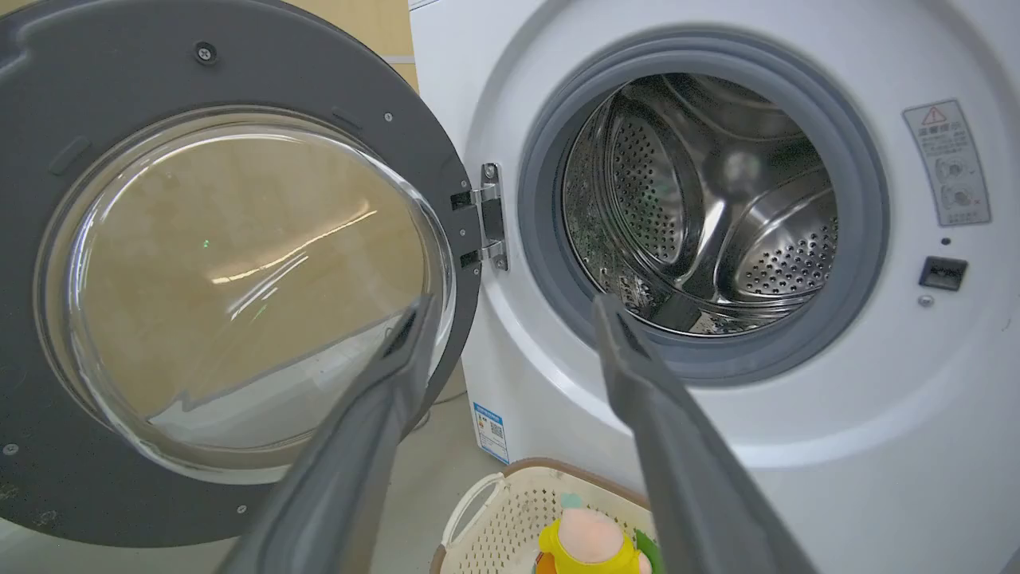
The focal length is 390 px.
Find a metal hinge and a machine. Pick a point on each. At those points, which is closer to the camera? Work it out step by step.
Metal hinge: at (487, 196), depth ≈ 48.6 cm
Machine: at (727, 162), depth ≈ 64.9 cm
Depths: 48.6 < 64.9
Closer to the camera: metal hinge
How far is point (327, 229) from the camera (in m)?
0.396
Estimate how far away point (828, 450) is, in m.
0.334
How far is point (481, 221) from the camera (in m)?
0.495
